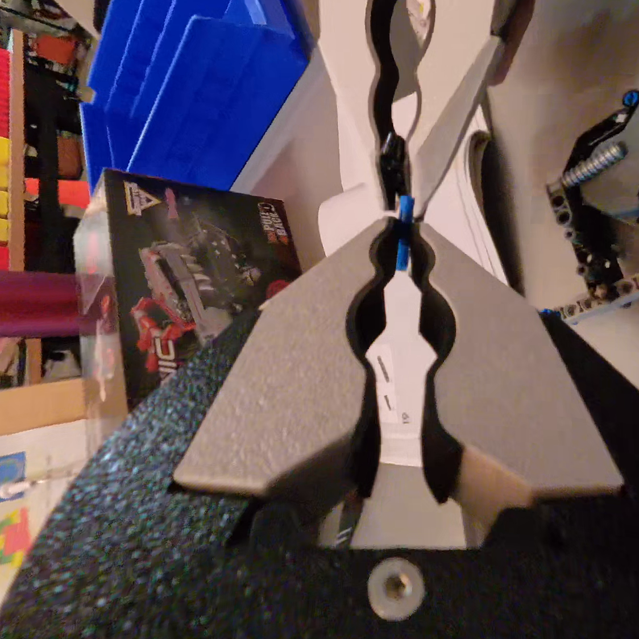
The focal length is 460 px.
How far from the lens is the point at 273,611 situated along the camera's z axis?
0.174 feet

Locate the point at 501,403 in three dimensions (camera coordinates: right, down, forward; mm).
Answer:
(31, 14, 74)

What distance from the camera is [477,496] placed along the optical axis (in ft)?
0.23

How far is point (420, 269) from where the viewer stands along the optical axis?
115 millimetres

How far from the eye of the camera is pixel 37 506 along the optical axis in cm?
37.5

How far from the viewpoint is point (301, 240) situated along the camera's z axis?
1.300 ft

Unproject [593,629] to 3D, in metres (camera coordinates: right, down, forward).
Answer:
(0.029, 0.032, 0.046)

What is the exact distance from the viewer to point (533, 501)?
0.202 feet

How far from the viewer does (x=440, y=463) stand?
73mm

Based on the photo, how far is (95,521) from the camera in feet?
0.23

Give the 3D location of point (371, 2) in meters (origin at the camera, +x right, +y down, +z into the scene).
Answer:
(0.018, -0.103, 0.138)

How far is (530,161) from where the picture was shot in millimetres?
220
